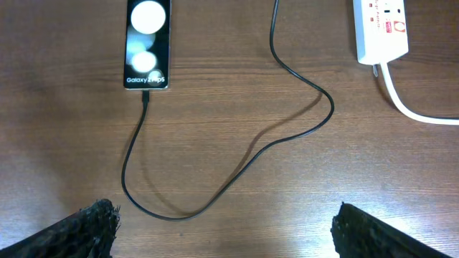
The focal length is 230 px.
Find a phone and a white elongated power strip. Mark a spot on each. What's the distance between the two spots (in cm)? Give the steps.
Phone: pixel (147, 58), depth ~ 36.6 cm
White elongated power strip: pixel (381, 35), depth ~ 33.9 cm
Difference in the image plane ~ 35.5 cm
Depth difference = 36.6 - 33.9 = 2.7 cm
Total distance = sqrt(difference in the image plane**2 + depth difference**2) = sqrt(35.5**2 + 2.7**2) = 35.6 cm
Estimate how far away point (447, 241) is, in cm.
32.9
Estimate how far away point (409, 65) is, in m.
0.360
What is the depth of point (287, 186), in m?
0.344
